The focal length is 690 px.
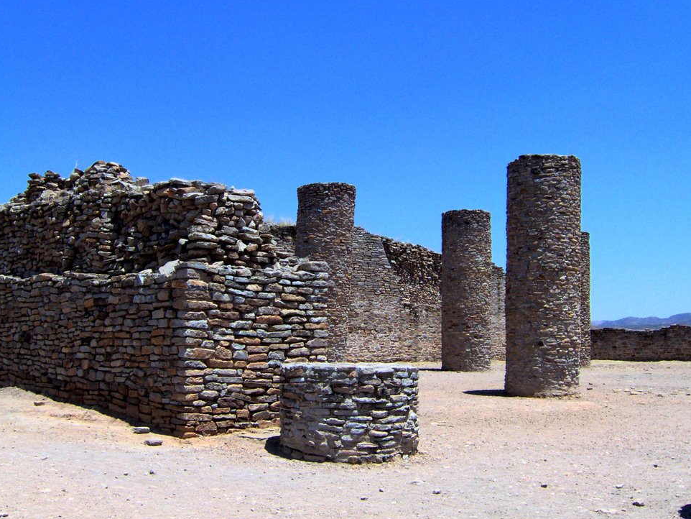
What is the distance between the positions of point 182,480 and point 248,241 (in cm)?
386

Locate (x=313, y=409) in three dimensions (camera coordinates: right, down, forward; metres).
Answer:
(-0.34, 1.60, 7.37)

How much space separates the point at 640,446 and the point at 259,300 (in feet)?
17.6

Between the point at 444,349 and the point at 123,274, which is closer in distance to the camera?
the point at 123,274

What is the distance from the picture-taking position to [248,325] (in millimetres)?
8825

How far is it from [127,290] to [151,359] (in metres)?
1.08

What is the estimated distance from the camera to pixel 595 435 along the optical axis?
396 inches

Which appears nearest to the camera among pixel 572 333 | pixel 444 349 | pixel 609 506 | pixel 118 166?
pixel 609 506

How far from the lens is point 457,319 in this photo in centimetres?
2191

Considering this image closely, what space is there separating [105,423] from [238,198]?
3414 mm

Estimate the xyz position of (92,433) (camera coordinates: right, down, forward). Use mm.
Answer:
(-3049, 2098, 8251)

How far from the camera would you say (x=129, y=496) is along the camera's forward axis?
217 inches

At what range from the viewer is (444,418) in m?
11.5

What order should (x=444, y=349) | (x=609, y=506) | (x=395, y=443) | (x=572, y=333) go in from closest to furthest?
(x=609, y=506) < (x=395, y=443) < (x=572, y=333) < (x=444, y=349)

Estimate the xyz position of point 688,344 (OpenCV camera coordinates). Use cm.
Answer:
(1434, 356, 2898)

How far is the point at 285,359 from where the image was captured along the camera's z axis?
913 centimetres

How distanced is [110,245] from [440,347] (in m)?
19.3

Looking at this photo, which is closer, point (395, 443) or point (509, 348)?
point (395, 443)

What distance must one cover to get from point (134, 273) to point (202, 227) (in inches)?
54.0

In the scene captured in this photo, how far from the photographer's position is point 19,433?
8.03 m

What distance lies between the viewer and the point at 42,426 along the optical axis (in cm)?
853

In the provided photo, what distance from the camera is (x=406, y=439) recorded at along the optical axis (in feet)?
25.1

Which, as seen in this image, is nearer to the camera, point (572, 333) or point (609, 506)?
point (609, 506)
